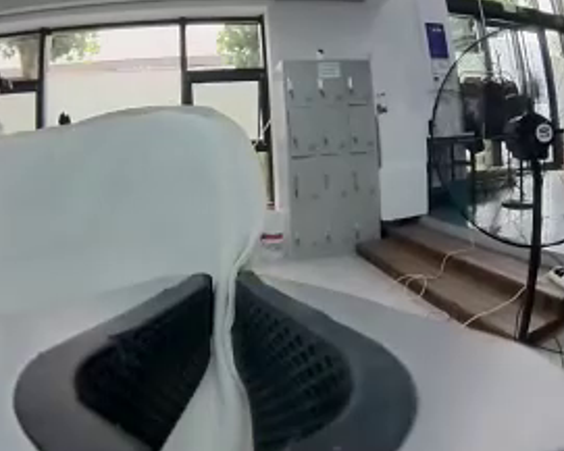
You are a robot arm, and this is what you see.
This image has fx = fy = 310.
From the lens, point x=346, y=181 is about 365 centimetres away.
In this image, the depth of point x=171, y=90 is roughly 371 centimetres.
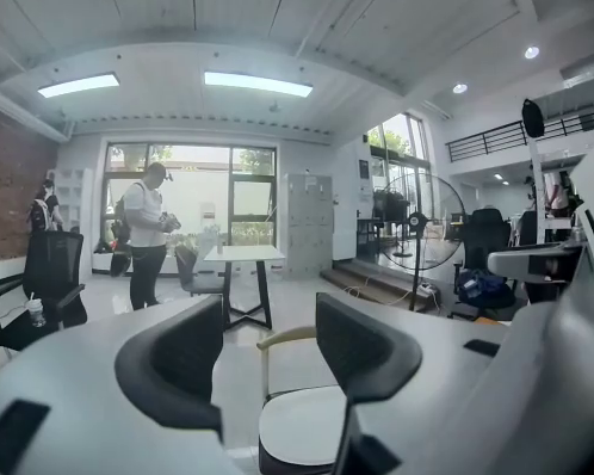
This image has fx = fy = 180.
From the lens, point x=345, y=61 is about 179 centimetres away.
In this image, the depth of point x=393, y=62 is roughly 176 centimetres.
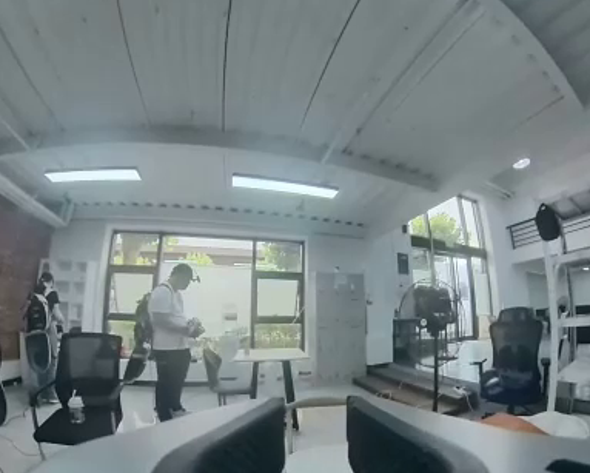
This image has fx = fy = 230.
From the lens, point x=165, y=144 is about 256 centimetres away.
In this image, the depth of the cushion at x=321, y=467 is roughly 86 centimetres.
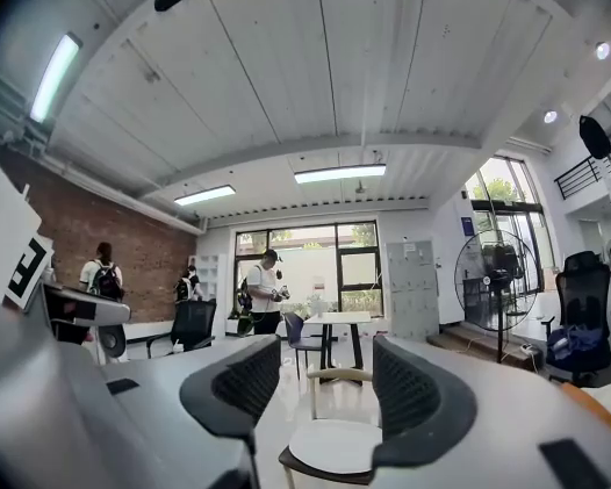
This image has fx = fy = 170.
From the lens, point x=288, y=171 is about 325 centimetres away.
In this image, the depth of point x=265, y=288 is roughly 263 centimetres.
